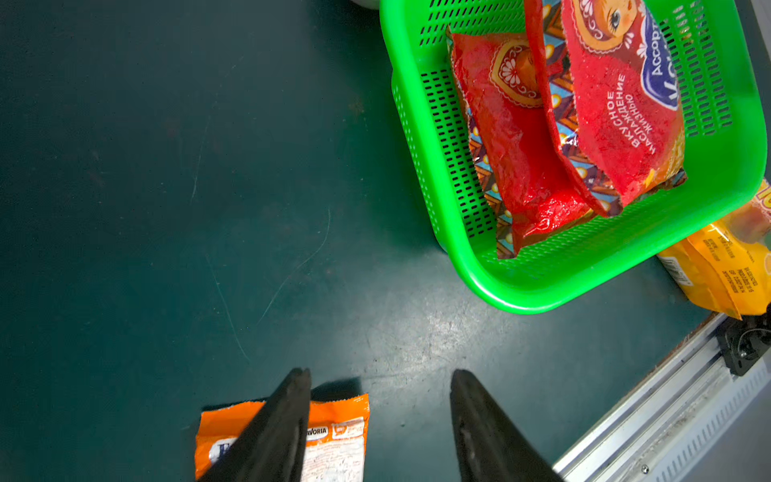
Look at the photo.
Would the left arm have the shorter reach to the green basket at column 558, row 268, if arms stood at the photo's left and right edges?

no

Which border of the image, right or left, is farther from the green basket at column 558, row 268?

left

